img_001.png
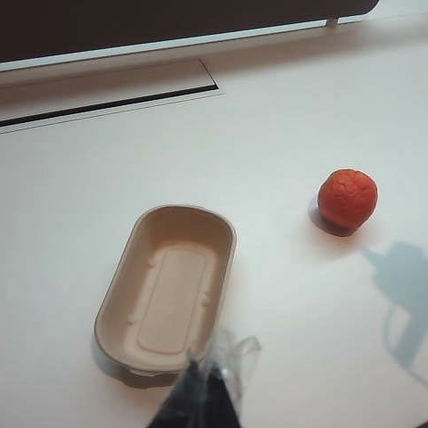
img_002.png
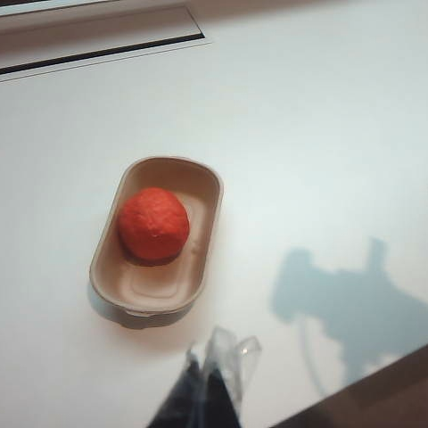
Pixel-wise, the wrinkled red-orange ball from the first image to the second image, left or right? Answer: Left
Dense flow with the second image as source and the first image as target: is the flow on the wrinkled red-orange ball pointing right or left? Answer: Right
